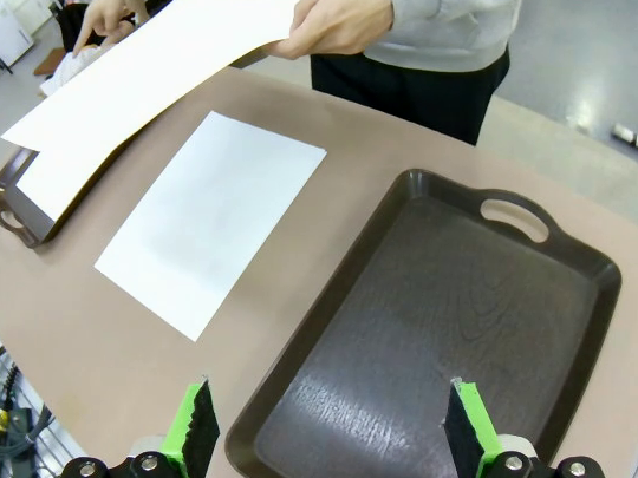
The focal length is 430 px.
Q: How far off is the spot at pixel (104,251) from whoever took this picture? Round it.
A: 22 in
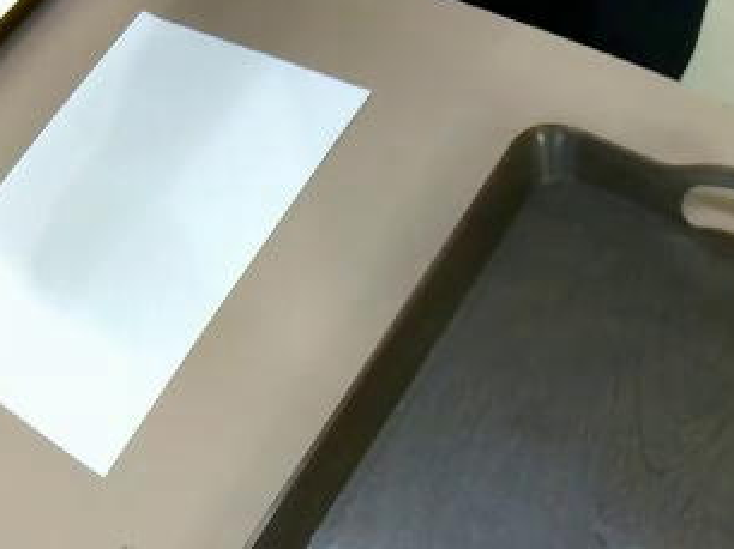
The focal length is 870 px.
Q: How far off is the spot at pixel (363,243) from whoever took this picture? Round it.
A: 20 in
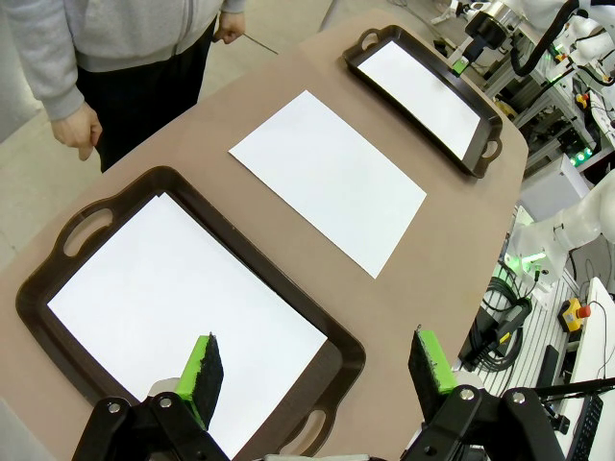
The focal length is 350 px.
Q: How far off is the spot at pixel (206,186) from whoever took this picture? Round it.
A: 19 in
